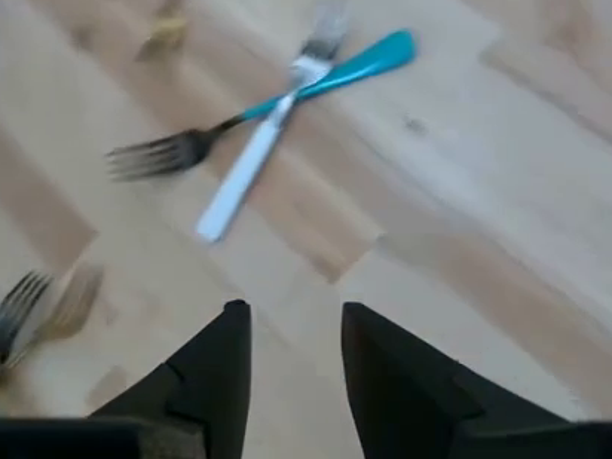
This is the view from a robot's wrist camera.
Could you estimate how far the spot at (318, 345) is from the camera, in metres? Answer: 0.290 m
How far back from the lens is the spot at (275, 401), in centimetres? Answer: 29.1 cm
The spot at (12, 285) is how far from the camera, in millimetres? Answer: 341 mm
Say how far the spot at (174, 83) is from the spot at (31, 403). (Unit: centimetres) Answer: 25.0 cm
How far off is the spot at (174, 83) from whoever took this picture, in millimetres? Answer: 331 mm
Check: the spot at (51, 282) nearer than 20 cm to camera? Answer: no
